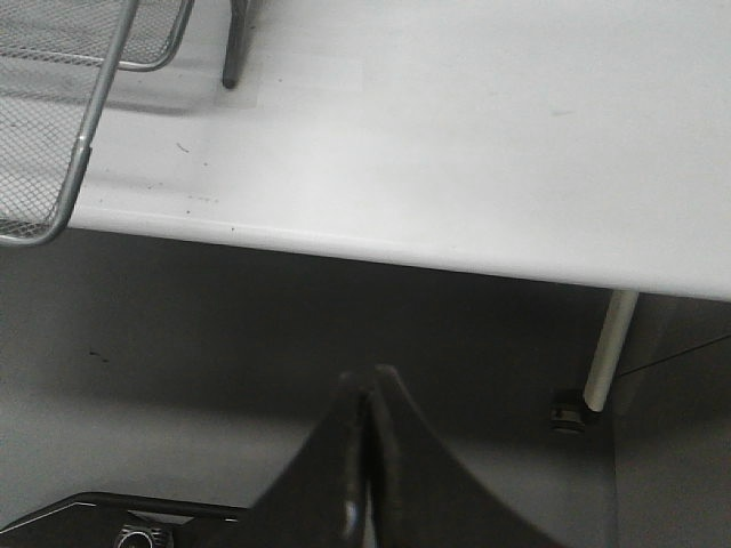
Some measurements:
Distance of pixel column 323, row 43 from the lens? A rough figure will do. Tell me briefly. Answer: The camera sees pixel column 323, row 43 at a depth of 432 mm.
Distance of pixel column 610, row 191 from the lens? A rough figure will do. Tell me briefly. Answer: The camera sees pixel column 610, row 191 at a depth of 394 mm.
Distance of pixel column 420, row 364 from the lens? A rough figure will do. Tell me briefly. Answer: The camera sees pixel column 420, row 364 at a depth of 1092 mm.
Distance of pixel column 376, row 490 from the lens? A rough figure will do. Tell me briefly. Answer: The camera sees pixel column 376, row 490 at a depth of 91 mm.
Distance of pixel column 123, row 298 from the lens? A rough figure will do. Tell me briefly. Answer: The camera sees pixel column 123, row 298 at a depth of 1120 mm.
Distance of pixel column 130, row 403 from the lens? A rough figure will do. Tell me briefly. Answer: The camera sees pixel column 130, row 403 at a depth of 1060 mm.
